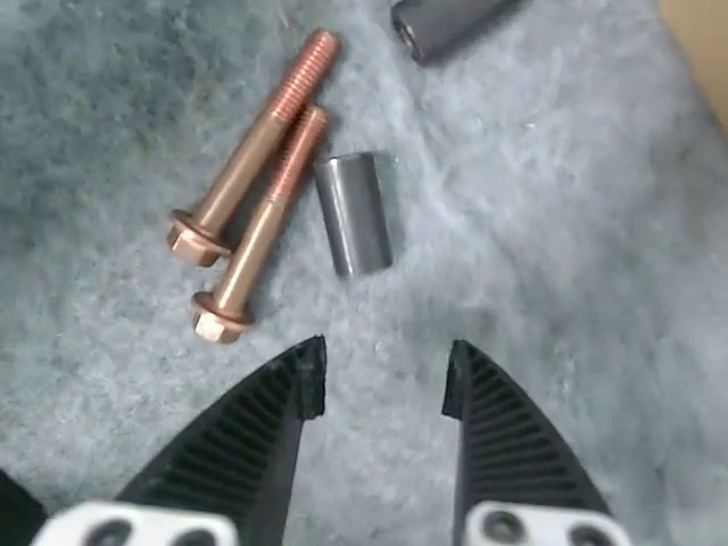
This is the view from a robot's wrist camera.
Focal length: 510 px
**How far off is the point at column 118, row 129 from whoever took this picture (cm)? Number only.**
15.3

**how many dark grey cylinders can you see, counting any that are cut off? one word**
two

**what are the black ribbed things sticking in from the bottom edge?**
gripper fingers

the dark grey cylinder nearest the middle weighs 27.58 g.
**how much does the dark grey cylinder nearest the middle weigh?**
it weighs 27.58 g.

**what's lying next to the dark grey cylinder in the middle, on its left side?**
a pair of copper-coloured bolts is lying next to it.

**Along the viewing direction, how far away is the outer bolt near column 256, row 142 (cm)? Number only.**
14.8

